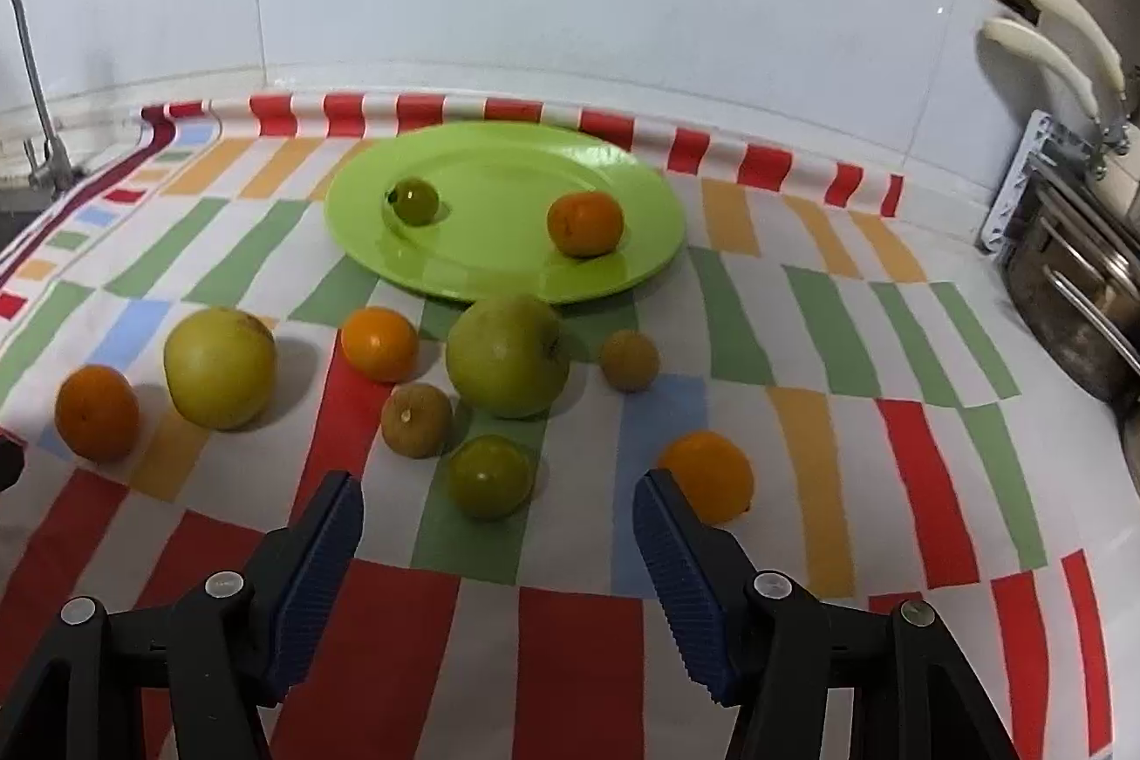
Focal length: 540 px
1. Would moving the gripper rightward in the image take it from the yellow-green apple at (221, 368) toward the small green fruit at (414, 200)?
yes
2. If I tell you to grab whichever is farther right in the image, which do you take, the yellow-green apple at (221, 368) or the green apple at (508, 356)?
the green apple
